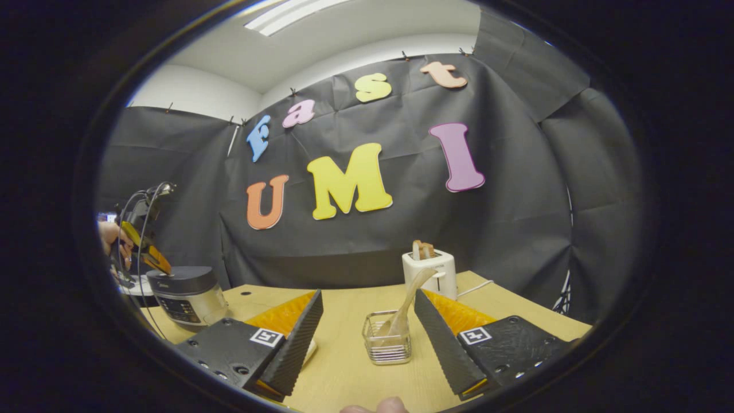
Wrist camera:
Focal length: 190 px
Between the point at column 292, row 149 and the toaster at pixel column 448, row 268, the one lying at greater depth is the point at column 292, row 149.
The point at column 292, row 149 and the toaster at pixel column 448, row 268 sit about 0.966 meters from each other.
The point at column 455, row 149 sits 0.616 meters from the camera.
The estimated distance from the point at column 265, row 136 to the point at column 455, row 149 is 1.133 meters.
The nearer to the camera, of the point at column 260, row 112 and the point at column 373, row 133, is the point at column 373, row 133.
The z-distance from the camera to the point at column 265, row 136 is 1.004 meters.
